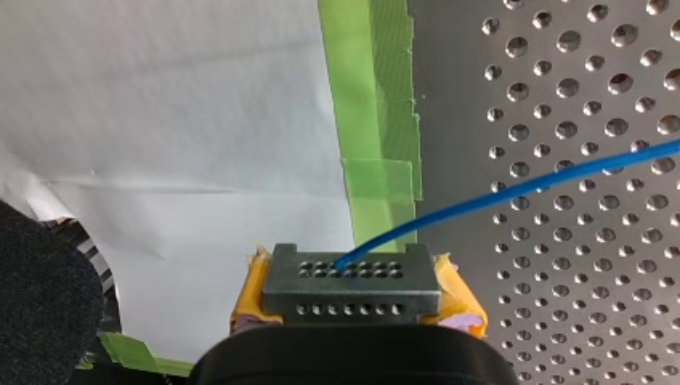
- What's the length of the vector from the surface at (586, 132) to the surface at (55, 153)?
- Estimated: 36 centimeters.
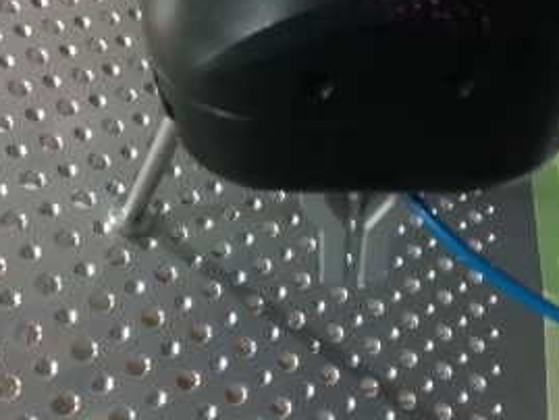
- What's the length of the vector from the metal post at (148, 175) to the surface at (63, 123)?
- Estimated: 6 centimeters.
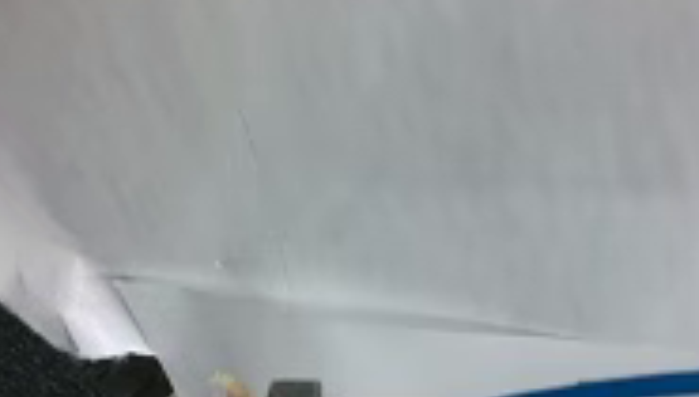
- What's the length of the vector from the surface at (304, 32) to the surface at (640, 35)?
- Estimated: 10 centimeters.
